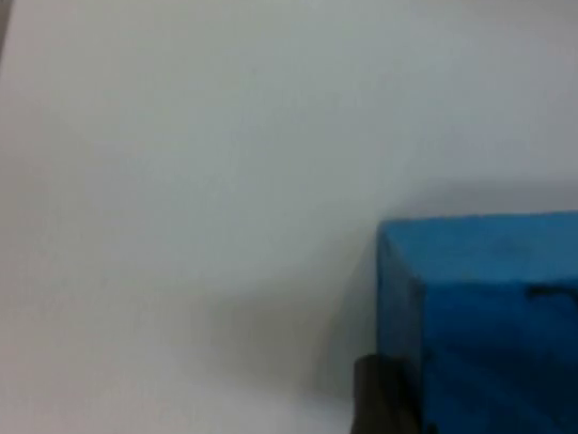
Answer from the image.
What's the distance to the spot at (341, 151) from the camera position? A rough figure will do.
Answer: 133 mm.
Which one is deeper in the image, the spot at (53, 346) or the blue block at (510, 327)?
Answer: The spot at (53, 346).
Estimate the real-world distance between the blue block at (510, 327) and the spot at (537, 58). A rough figure will do.
Answer: 61 mm.
Between the spot at (393, 10) and the spot at (341, 151), what's the distance? A rough figure will do.
Answer: 29 mm.
What's the depth to the spot at (393, 10)? A rough figure will do.
Answer: 128 mm.
